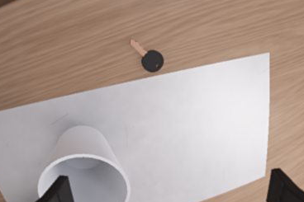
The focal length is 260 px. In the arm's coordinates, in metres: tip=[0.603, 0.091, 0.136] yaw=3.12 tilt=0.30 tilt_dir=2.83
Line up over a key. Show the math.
Key: pixel (149, 58)
Spot straight below the gripper: (117, 82)
Offset right in the picture ~ 0.037 m
Offset up in the picture ~ 0.026 m
Picture right, in the arm's axes = (cos(yaw), sin(yaw)) = (cos(3.12), sin(3.12)) = (-1.000, 0.022)
Picture up, in the arm's axes = (-sin(yaw), cos(yaw)) = (-0.022, -1.000)
Move = offset right * picture right + offset up * picture up = 0.037 * (-1.000, 0.022) + 0.026 * (-0.022, -1.000) = (-0.038, -0.025) m
Goal = tip + move = (0.603, 0.091) + (-0.038, -0.025) = (0.565, 0.066) m
Distance to move = sqrt((-0.038)**2 + (-0.025)**2) = 0.045 m
Lined up already (within 0.02 m)? 0.045 >= 0.02, so no
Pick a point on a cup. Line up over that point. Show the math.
Cup: pixel (87, 176)
Spot straight below the gripper: (117, 82)
Offset right in the picture ~ -0.053 m
Offset up in the picture ~ -0.111 m
Picture right, in the arm's axes = (cos(yaw), sin(yaw)) = (cos(3.12), sin(3.12)) = (-1.000, 0.022)
Picture up, in the arm's axes = (-sin(yaw), cos(yaw)) = (-0.022, -1.000)
Move = offset right * picture right + offset up * picture up = -0.053 * (-1.000, 0.022) + (-0.111) * (-0.022, -1.000) = (0.055, 0.110) m
Goal = tip + move = (0.603, 0.091) + (0.055, 0.110) = (0.658, 0.201) m
Distance to move = sqrt(0.055**2 + 0.110**2) = 0.123 m
Lined up already (within 0.02 m)? 0.123 >= 0.02, so no
